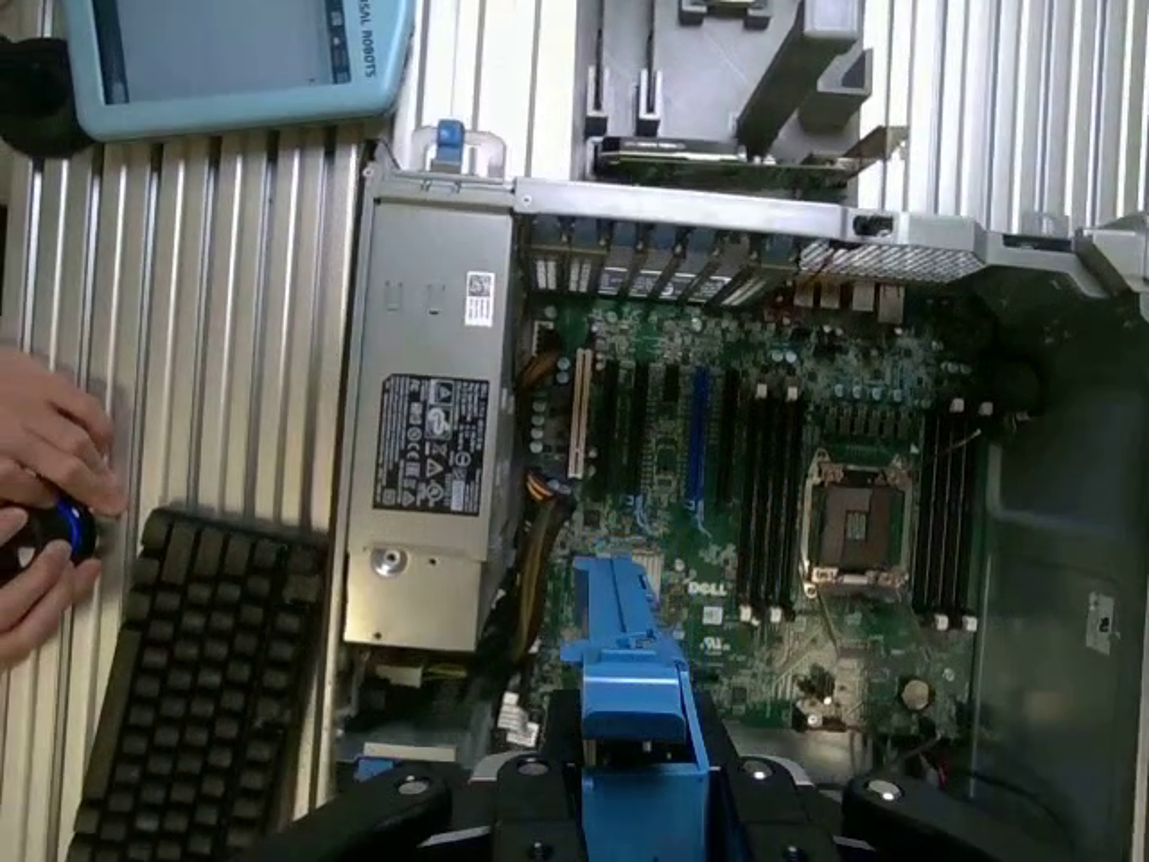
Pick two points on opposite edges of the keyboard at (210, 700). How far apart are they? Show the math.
Real span: about 12.4 cm
Endpoints: (112, 678), (300, 721)
Span in the image = sqrt((300 - 112)^2 + (721 - 678)^2) = 193 px
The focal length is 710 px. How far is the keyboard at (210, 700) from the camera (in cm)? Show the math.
Distance from the camera = focal length * real span / span in the image = 710 * 12.4 / 193 = 45.6 cm
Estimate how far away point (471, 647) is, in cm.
33.7
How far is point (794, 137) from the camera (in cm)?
50.2
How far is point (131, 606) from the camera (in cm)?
46.4
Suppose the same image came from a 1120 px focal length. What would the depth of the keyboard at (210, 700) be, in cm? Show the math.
Distance from the camera = focal length * real span / span in the image = 1120 * 12.4 / 193 = 72.0 cm
